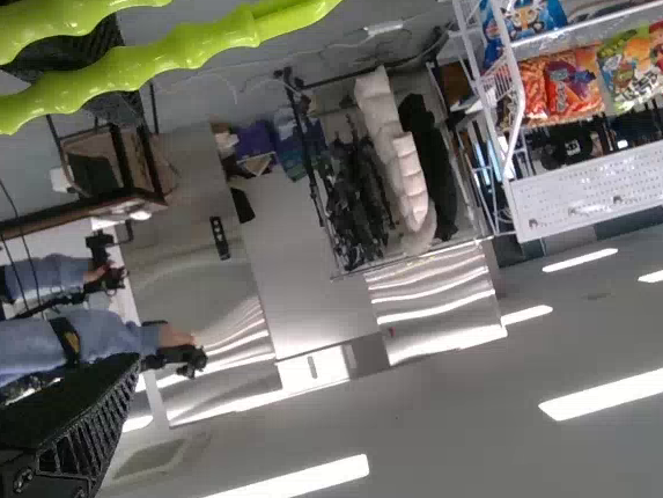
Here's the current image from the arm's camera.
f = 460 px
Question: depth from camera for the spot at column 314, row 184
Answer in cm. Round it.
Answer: The spot at column 314, row 184 sits about 352 centimetres away.

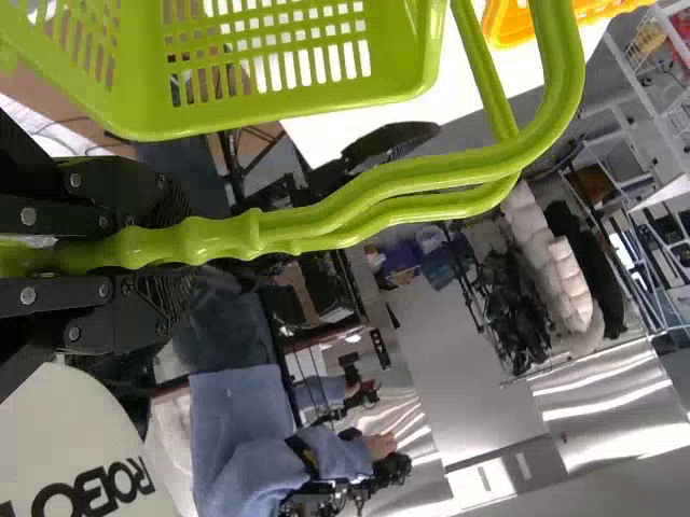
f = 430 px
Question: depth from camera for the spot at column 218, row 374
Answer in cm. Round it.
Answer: The spot at column 218, row 374 sits about 103 centimetres away.

